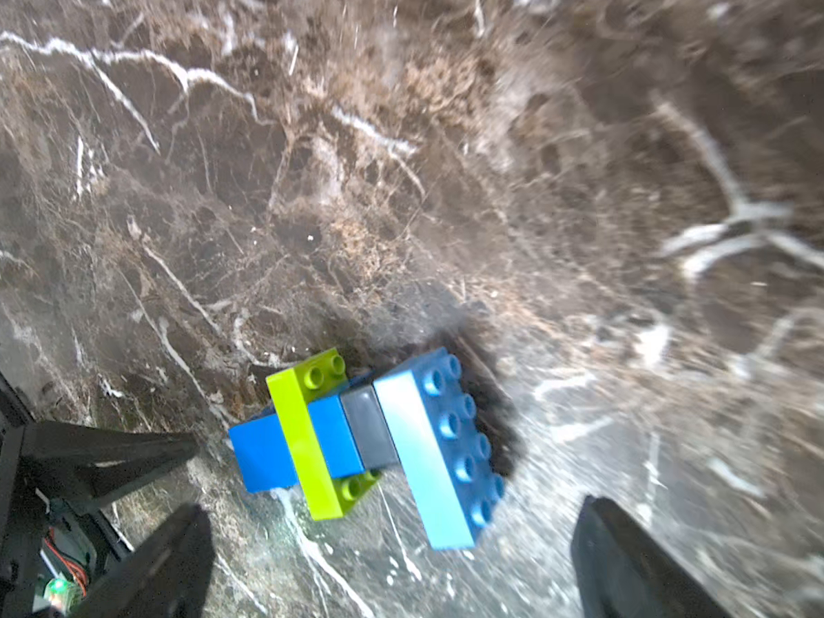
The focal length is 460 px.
Check whether the blue brick located at (x=427, y=406) sits less than 3 centimeters away from the jaw tips. -> No
